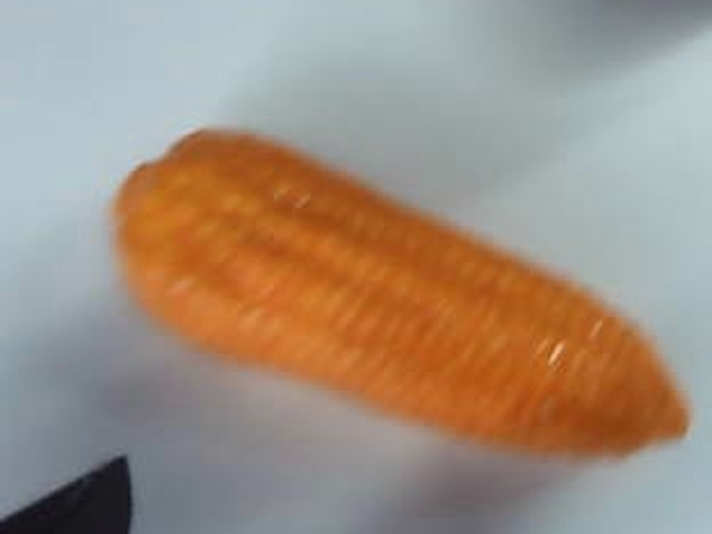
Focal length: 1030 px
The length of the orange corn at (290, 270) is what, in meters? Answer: 0.128
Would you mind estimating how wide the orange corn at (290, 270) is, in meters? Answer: 0.042
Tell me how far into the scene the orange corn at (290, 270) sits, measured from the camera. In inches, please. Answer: 8.4
